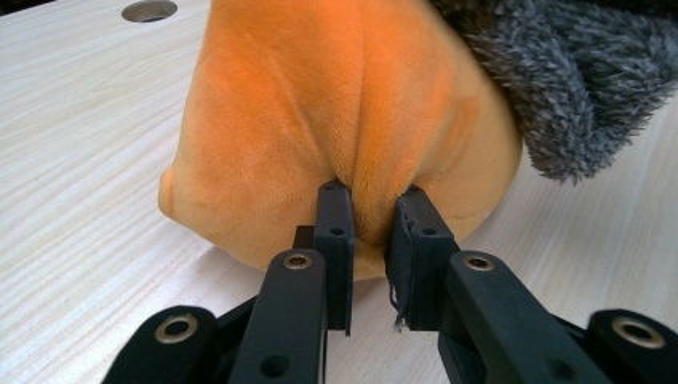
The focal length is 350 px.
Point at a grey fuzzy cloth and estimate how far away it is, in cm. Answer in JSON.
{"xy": [578, 56], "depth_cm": 11.3}
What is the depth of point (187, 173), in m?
0.12
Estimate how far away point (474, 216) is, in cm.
12.9
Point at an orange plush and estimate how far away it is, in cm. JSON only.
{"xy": [344, 92], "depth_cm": 10.2}
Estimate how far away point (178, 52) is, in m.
0.28
